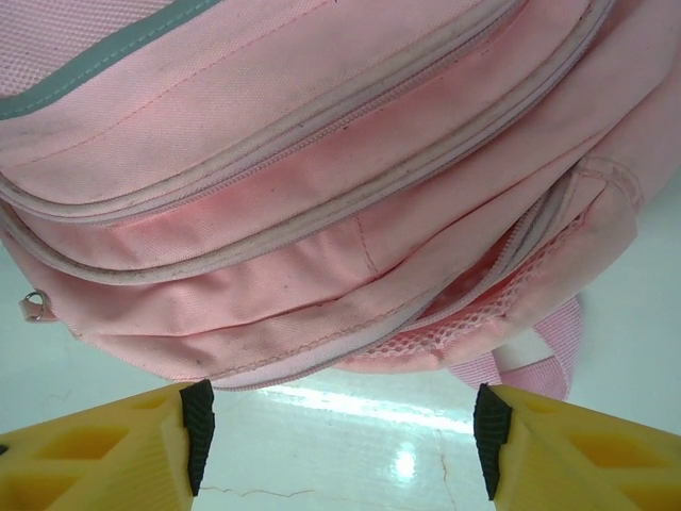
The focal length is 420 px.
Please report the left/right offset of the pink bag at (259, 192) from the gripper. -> left: 29 mm
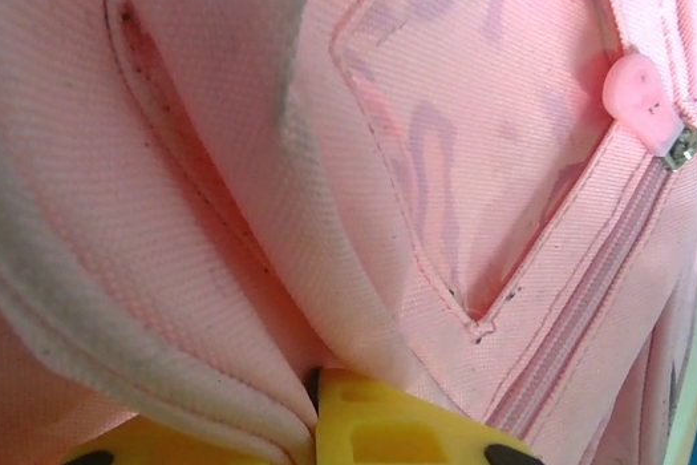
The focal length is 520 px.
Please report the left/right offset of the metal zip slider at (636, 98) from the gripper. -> right: 102 mm
